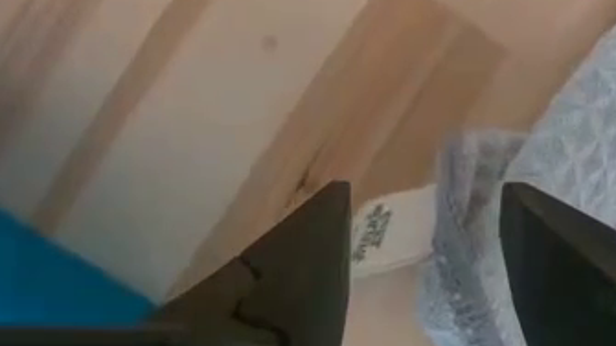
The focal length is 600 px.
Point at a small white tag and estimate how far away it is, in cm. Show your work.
Location: (394, 223)
Endpoints: (385, 198), (402, 266)
Size in pixels = √((402 - 385)² + (266 - 198)²) = 70 px
True size ≈ 1.8 cm
Depth = focal length × true size / size in pixels = 600 × 1.8 / 70 = 15.4 cm
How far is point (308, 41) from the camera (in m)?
0.15
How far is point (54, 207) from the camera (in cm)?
16.1
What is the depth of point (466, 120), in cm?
15.2
